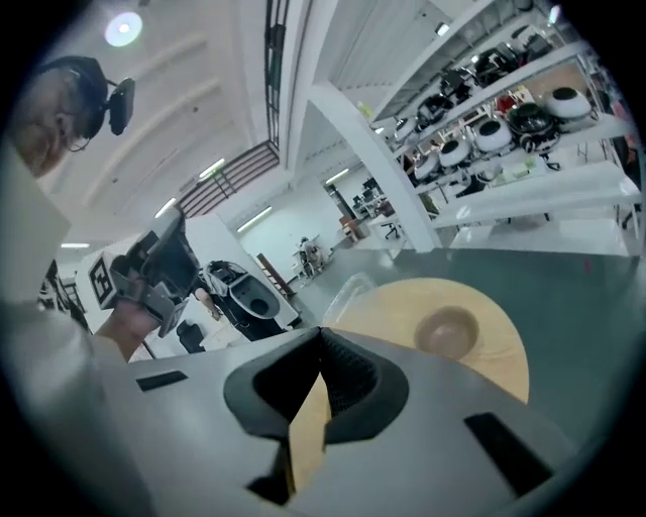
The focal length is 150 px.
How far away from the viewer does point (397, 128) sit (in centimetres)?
115.4

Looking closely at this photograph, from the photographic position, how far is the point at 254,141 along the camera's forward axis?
14.721 ft

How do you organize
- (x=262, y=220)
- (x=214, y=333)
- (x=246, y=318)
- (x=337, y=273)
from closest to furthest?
(x=246, y=318) → (x=214, y=333) → (x=337, y=273) → (x=262, y=220)

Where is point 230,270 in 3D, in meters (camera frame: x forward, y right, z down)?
(1.266, -0.846, 0.153)

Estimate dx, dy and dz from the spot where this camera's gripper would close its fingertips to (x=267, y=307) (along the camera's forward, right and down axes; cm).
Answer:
(106.6, -44.5, 39.3)

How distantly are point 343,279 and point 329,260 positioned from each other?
5.794 ft

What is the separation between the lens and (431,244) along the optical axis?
1558 mm

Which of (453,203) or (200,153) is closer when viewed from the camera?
(453,203)

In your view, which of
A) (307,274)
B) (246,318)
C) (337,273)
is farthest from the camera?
(307,274)

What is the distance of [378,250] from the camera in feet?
8.99

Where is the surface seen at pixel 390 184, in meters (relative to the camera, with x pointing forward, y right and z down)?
(1.503, 0.738, -0.759)

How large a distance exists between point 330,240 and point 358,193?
3.58 metres

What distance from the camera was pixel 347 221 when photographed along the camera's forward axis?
4925 millimetres

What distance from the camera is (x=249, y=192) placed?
3204 mm

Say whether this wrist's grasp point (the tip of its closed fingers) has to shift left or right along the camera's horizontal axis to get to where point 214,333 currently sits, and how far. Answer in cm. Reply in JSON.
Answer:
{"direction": "left", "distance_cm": 124.7}

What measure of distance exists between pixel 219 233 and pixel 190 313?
1.21 metres

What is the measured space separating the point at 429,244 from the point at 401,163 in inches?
38.72

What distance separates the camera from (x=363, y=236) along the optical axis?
478.1 cm

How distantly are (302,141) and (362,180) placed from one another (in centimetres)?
561.7

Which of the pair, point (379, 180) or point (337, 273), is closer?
point (379, 180)

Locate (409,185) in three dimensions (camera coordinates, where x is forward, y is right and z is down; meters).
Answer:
(1.428, 0.931, -0.734)

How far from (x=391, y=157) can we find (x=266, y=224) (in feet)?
12.97

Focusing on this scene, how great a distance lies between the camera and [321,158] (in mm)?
3696

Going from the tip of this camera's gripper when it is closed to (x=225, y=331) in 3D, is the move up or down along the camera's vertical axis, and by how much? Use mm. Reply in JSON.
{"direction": "down", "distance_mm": 841}

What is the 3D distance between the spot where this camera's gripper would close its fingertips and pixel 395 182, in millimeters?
1750

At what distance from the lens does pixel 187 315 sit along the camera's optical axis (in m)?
1.61

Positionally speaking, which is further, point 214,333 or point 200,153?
point 200,153
